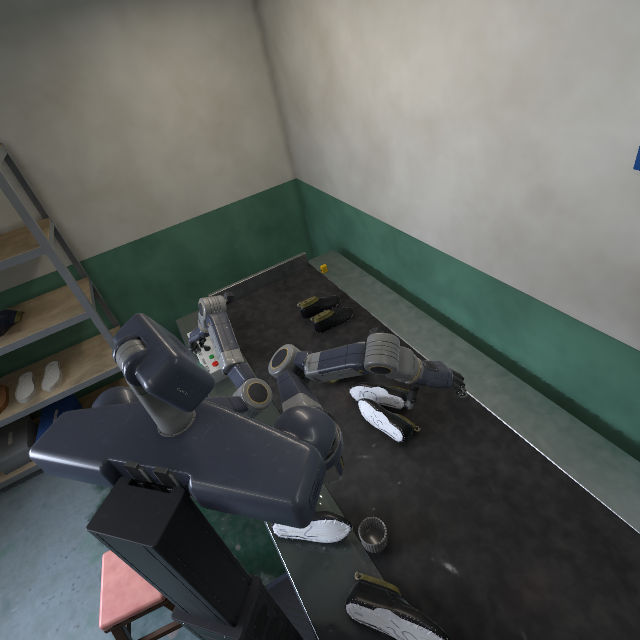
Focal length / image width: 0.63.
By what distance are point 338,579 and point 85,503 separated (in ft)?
6.008

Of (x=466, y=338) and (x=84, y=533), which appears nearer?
(x=466, y=338)

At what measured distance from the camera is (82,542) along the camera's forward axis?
214.6 cm

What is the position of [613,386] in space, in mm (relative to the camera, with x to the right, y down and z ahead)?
(942, 213, 1315)

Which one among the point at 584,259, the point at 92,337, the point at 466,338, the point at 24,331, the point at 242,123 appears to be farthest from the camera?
the point at 92,337

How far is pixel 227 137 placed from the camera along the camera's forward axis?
254.6 centimetres

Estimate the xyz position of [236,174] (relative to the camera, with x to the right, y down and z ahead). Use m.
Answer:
(-0.546, -0.951, 2.680)

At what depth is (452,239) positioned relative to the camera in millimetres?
1698

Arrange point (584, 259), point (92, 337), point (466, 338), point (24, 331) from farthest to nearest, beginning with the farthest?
point (92, 337) > point (24, 331) > point (466, 338) > point (584, 259)

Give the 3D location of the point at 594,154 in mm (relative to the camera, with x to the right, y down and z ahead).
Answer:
(707, -426, 1056)

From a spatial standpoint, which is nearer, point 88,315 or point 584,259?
point 584,259

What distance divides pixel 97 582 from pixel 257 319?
1.481m

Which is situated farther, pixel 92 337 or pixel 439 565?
pixel 92 337

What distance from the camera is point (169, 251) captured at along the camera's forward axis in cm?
270.8

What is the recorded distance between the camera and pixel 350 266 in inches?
96.54

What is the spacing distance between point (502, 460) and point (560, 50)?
1.177 metres

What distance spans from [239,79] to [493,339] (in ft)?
6.724

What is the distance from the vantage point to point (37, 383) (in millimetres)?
2453

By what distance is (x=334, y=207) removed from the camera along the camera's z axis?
2.551m

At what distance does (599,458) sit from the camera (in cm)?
128.9

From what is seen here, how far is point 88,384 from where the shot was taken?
2.402 meters

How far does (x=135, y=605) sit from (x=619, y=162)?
1934 mm

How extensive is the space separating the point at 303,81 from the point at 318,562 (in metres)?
2.234
